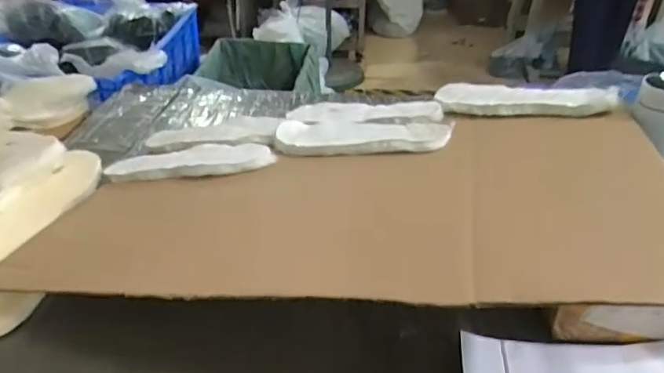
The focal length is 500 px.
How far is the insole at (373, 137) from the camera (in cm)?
78.0
